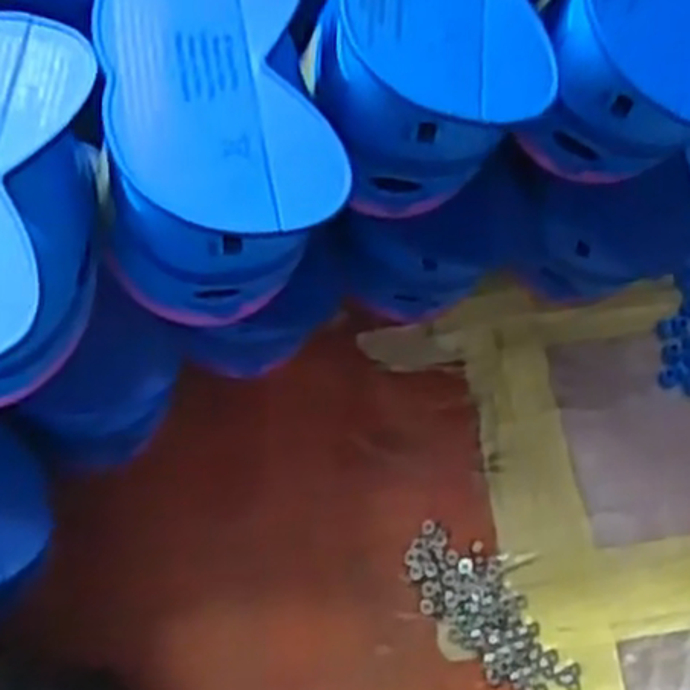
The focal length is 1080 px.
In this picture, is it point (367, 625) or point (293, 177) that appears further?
point (367, 625)

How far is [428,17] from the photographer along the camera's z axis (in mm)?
289

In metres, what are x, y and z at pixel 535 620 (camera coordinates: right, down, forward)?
(0.068, 0.099, 0.386)

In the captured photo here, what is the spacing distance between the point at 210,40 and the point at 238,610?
0.681ft

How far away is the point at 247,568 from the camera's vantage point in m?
0.41

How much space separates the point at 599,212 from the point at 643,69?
0.09 meters

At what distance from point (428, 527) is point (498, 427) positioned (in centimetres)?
4.7

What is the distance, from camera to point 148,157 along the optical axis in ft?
0.92

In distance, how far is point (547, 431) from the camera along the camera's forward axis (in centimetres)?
40.7

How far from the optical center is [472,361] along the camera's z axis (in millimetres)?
422

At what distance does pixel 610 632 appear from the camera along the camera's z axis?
1.251 ft

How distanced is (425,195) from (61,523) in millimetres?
184

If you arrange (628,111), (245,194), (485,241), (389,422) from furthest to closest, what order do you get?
(389,422), (485,241), (628,111), (245,194)

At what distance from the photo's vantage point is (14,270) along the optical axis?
279mm

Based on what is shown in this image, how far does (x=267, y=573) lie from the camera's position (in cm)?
40.4

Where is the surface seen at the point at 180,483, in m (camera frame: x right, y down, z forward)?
(-0.062, 0.052, 0.416)

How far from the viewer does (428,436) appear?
416 mm

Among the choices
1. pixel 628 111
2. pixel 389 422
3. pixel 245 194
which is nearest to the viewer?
pixel 245 194

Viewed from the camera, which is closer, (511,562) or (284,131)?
(284,131)

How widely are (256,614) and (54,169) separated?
18.3 cm

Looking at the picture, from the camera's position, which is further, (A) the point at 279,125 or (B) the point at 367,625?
(B) the point at 367,625

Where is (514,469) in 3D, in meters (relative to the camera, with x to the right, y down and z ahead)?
(0.064, 0.047, 0.404)

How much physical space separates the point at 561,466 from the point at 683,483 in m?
0.05
